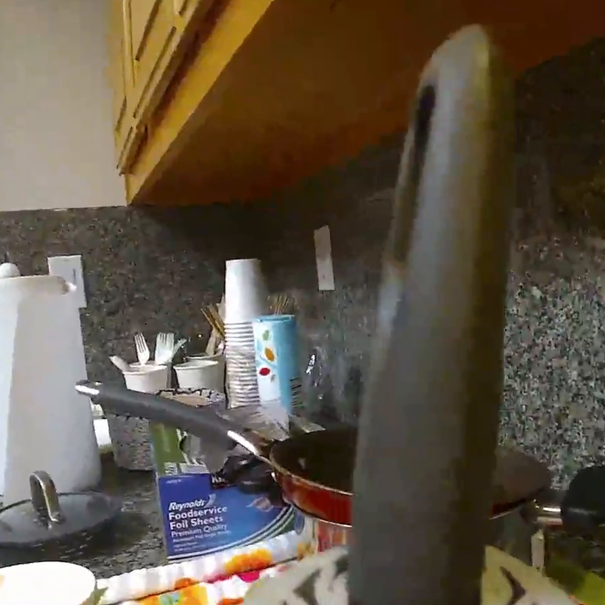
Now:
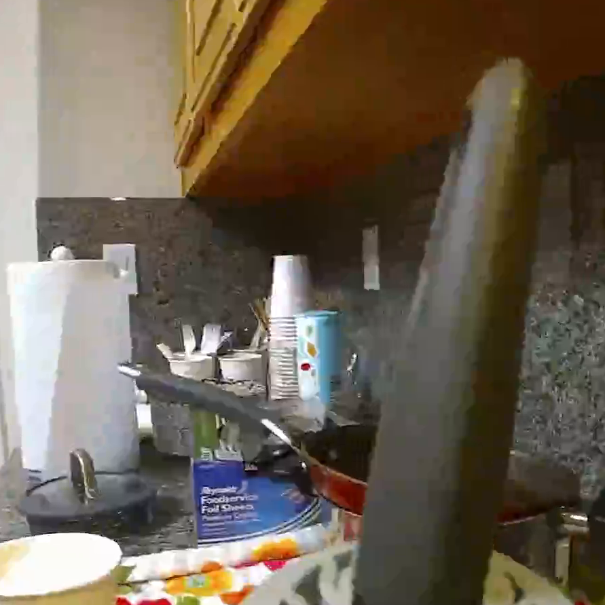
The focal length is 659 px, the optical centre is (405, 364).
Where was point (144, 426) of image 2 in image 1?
[103, 443]
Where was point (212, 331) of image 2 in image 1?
[165, 340]
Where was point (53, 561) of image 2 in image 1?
[25, 594]
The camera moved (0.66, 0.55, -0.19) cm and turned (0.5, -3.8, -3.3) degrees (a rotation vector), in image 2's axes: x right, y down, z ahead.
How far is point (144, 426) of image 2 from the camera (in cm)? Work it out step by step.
Same point in image 1: (103, 443)
Lens distortion: too large to triangulate
Depth by eye ≈ 106.3 cm
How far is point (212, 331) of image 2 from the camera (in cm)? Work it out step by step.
Same point in image 1: (165, 340)
Lens distortion: small
With the camera's turn undone = (165, 340) rotated by (-0.5, 3.8, 3.3) degrees = (215, 334)
Disparity in x = 215 − 212 = 3 px, too small to triangulate
Depth by eye ≈ 150.0 cm
